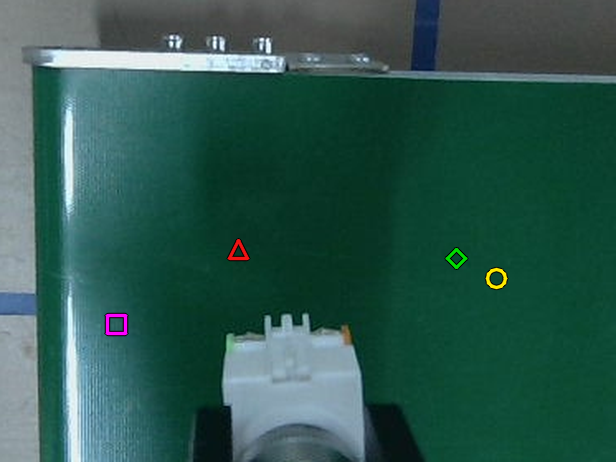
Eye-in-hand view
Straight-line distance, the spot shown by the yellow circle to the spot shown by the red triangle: 86 mm.
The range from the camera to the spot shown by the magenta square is 250 mm.
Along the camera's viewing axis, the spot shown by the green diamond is 258 mm out.
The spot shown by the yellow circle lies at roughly 261 mm from the camera.
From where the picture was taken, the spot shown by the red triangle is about 249 mm away.
